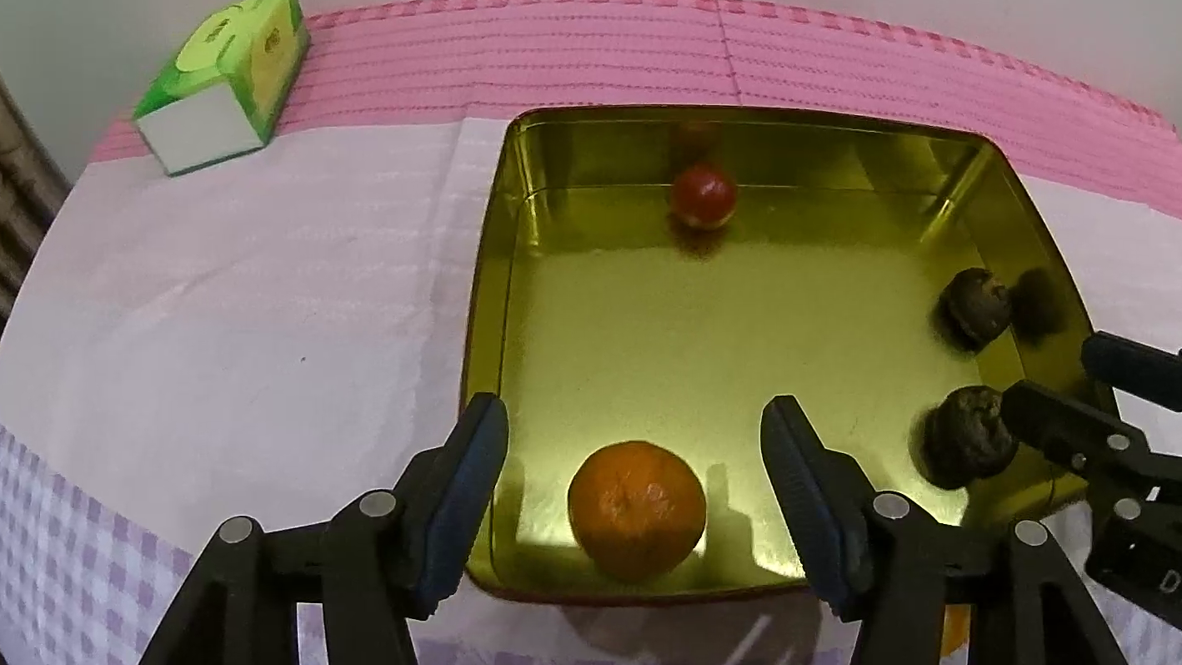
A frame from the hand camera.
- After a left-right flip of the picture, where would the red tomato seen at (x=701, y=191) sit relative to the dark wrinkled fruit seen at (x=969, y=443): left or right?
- Right
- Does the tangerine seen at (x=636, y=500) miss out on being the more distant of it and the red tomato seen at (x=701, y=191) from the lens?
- Yes
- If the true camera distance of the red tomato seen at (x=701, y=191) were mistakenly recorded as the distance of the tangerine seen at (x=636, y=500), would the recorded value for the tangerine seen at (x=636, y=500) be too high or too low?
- Too high
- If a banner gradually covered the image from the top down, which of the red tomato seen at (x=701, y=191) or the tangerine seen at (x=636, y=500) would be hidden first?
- The red tomato
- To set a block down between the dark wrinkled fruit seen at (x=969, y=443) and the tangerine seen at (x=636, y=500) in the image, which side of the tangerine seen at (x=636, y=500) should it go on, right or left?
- Right
